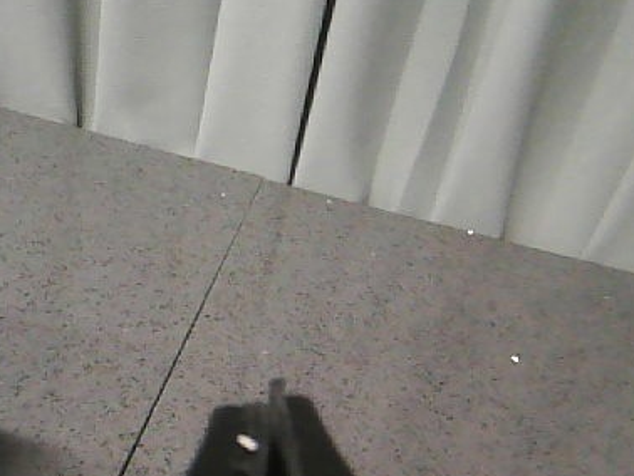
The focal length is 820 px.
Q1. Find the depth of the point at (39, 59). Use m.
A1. Roughly 0.703 m.

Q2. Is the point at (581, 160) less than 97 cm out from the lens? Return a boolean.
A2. True

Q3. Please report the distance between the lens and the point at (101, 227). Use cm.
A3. Roughly 61.4 cm.

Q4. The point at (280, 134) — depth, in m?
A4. Roughly 0.707 m.

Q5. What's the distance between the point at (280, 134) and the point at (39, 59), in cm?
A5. Roughly 22.0 cm.

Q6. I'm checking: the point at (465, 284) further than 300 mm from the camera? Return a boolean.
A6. True

